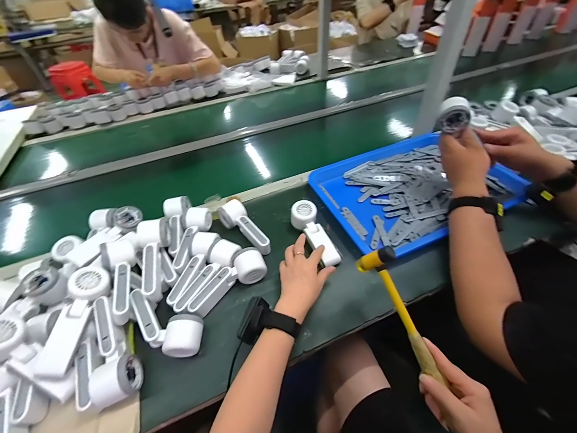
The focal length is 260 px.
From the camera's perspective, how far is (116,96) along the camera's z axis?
121.1 cm

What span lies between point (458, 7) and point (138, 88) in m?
1.280

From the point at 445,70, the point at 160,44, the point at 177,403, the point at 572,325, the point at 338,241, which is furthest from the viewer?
the point at 160,44

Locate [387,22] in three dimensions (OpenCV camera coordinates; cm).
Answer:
(73.6, -144.4, 190.5)

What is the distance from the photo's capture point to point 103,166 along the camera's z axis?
91.1 cm

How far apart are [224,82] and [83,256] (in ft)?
3.411

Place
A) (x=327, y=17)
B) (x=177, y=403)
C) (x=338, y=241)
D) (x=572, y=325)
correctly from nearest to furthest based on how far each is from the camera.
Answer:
(x=572, y=325) → (x=177, y=403) → (x=338, y=241) → (x=327, y=17)

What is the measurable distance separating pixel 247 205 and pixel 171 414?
451 mm

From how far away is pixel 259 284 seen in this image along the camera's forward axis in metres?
0.542

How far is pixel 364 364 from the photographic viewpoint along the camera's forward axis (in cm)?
60.8

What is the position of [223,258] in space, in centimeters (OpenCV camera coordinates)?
(-13.5, 8.8, 53.2)

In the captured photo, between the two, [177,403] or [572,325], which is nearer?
[572,325]

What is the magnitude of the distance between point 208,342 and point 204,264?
0.154 metres

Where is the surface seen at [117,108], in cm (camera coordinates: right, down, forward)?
(-73.3, -46.5, 109.9)

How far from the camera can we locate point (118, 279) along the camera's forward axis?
1.518 ft

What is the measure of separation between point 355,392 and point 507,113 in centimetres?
93.8

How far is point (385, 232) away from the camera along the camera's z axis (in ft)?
1.934

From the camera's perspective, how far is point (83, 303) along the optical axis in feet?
1.440

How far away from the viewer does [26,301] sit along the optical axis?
46.6cm

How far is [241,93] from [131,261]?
979mm

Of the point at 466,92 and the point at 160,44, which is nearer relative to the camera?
the point at 160,44

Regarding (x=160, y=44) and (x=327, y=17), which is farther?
(x=160, y=44)

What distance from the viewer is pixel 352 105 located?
1.060m
